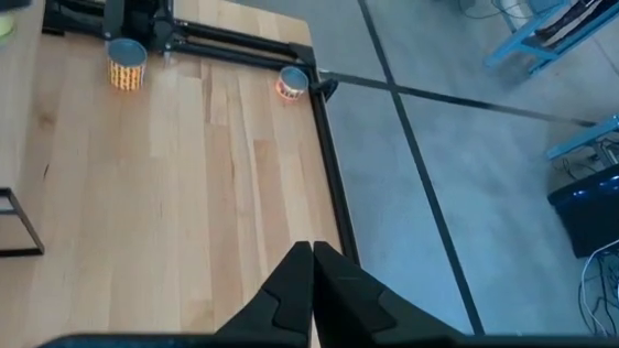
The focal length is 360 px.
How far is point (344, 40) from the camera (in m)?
2.446
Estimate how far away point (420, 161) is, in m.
2.173
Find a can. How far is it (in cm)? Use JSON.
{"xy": [128, 55], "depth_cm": 60.1}
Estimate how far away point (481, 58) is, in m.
3.068
